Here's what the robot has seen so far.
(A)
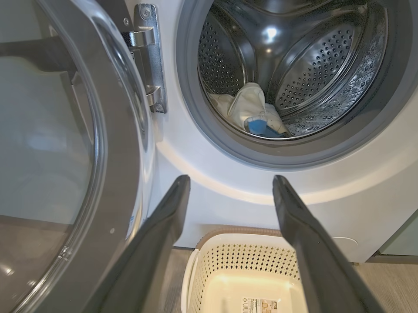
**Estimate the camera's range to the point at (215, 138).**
It's about 35.0cm away.

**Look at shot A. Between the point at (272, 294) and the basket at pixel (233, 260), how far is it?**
I get 11.6cm.

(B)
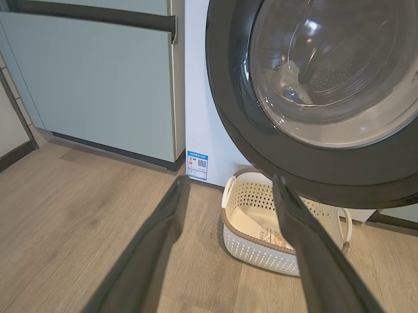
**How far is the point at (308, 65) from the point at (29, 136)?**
I get 98.5cm.

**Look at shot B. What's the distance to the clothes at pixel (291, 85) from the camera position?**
About 44.8cm from the camera.

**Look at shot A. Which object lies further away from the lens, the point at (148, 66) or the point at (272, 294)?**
the point at (272, 294)

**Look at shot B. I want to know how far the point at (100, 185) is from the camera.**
75.3cm from the camera.

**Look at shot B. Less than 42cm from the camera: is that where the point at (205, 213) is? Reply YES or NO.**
NO.

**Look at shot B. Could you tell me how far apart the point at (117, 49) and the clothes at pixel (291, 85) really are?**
About 41.9cm apart.

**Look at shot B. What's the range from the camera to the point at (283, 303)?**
Somewhere near 46.8cm.

